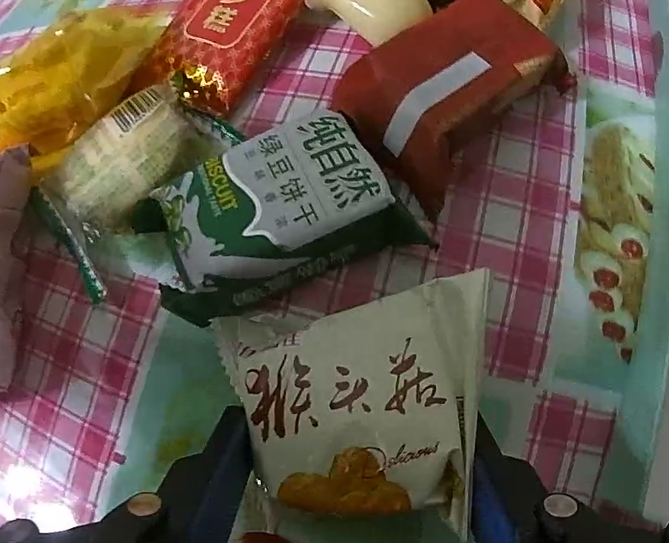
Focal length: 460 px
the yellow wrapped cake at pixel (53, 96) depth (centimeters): 15.0
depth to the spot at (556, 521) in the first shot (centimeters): 6.6
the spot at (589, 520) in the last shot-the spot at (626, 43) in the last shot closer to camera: spot at (589, 520) in the last shot
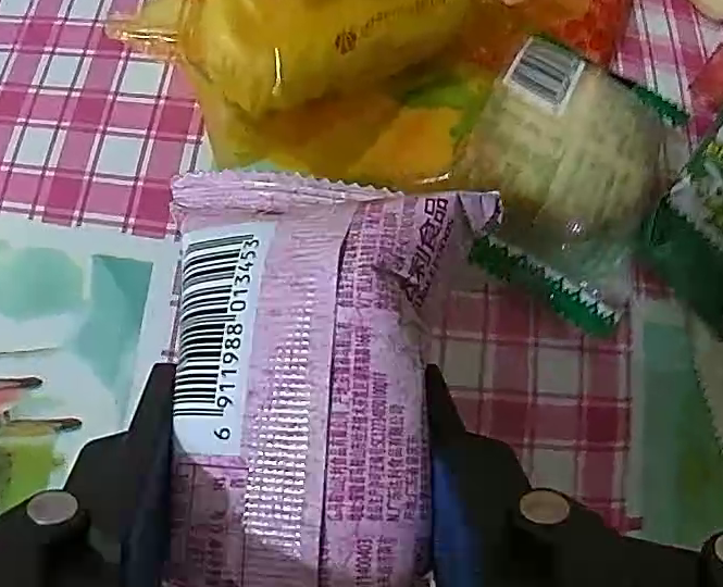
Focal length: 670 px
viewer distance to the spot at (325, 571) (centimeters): 8.8
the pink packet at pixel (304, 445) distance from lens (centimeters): 9.3
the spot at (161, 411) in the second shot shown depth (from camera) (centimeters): 10.0
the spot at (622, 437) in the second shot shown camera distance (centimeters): 16.5
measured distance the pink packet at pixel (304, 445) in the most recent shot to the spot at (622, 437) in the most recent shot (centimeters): 10.6
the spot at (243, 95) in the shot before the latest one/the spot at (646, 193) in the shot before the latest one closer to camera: spot at (646, 193) in the shot before the latest one
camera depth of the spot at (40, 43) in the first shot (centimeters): 14.0
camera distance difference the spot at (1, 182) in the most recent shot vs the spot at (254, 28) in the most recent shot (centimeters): 2.3
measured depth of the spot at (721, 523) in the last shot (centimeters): 16.1
